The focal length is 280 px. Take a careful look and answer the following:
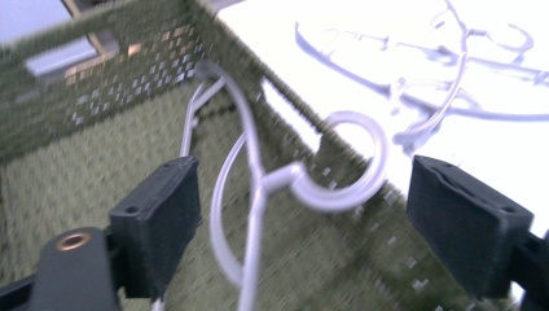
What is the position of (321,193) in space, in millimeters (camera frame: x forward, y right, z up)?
(158, 26, -21)

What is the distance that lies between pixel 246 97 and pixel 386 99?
0.18 m

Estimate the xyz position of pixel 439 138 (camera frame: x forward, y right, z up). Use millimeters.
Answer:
(311, 183, 20)

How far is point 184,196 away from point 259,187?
99 millimetres

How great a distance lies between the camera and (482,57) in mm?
380

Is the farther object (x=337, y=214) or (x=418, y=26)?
(x=418, y=26)

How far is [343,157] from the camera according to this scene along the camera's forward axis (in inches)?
6.81

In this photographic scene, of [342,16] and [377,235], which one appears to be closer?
[377,235]

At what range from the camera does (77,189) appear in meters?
0.28

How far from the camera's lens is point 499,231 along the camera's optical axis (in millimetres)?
62

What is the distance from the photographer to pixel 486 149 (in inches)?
11.83

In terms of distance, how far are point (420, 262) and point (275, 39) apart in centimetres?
35.3

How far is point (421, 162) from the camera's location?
8.8 centimetres

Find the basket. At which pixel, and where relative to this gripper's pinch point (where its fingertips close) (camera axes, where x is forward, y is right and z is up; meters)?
[337,169], offset (0.074, 0.032, -0.001)

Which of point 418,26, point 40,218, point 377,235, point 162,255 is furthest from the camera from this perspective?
point 418,26

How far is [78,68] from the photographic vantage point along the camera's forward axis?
0.29 metres

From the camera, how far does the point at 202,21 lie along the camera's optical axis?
0.28 meters

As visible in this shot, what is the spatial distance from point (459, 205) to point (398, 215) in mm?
91
